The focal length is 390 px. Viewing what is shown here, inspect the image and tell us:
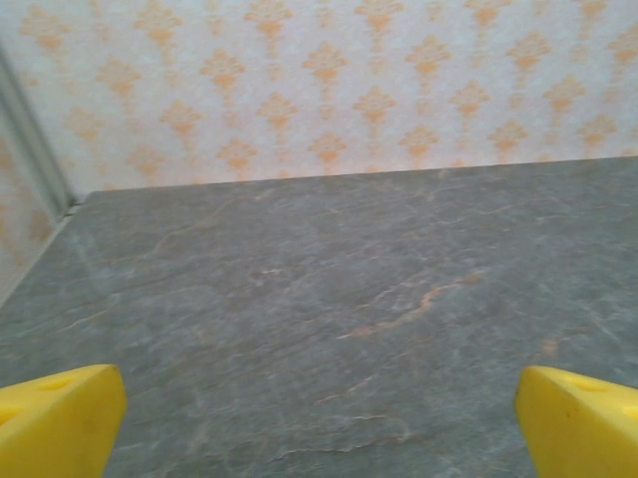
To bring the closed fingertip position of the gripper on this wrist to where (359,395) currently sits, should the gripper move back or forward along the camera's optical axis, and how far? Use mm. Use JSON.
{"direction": "forward", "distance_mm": 223}

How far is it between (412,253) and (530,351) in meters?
0.16

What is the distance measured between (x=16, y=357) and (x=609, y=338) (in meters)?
0.55

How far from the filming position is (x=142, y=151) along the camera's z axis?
0.60 metres

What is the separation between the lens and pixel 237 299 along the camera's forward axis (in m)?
0.41

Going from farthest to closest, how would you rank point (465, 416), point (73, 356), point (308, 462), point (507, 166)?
point (507, 166) → point (73, 356) → point (465, 416) → point (308, 462)

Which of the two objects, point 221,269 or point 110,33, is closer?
point 221,269

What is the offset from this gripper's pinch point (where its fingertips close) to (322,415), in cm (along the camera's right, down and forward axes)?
(0.5, 10.3, 21.2)

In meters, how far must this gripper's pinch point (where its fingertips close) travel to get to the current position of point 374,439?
0.23

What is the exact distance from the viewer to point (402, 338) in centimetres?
36.1

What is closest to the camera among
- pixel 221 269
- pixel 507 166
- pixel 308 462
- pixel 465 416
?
pixel 308 462

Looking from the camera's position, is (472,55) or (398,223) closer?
(398,223)

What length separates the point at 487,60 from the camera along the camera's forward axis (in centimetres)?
54.6

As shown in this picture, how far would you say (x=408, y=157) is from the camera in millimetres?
624

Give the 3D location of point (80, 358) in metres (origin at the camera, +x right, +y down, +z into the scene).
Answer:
(-0.216, 0.109, 0.359)

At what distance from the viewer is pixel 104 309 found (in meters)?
0.41

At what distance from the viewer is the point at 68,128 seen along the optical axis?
57.3 centimetres

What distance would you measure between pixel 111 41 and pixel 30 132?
0.18 metres

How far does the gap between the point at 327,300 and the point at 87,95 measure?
0.45m

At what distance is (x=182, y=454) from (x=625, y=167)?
27.59 inches

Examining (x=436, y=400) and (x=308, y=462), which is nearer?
(x=308, y=462)

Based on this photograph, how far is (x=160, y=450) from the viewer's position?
0.949 ft

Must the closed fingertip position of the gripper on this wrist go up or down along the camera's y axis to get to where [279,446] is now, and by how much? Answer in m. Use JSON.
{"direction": "down", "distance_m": 0.118}

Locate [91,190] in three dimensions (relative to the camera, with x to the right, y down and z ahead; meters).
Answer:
(-0.361, -0.080, 0.631)

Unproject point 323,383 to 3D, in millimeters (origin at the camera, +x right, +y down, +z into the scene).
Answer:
(8, 121, 328)

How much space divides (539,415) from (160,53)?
58.1 centimetres

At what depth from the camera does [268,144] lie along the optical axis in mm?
601
